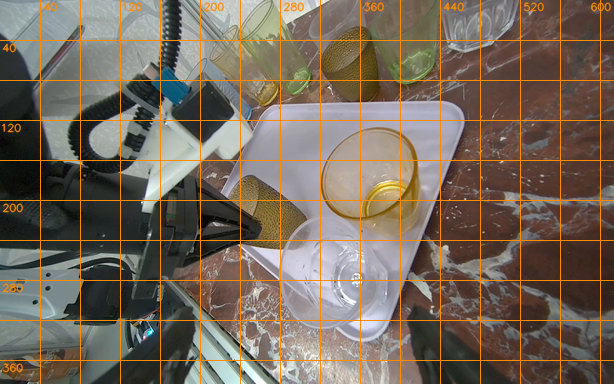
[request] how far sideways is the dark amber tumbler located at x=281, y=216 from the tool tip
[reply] Best guess: 23 millimetres left.
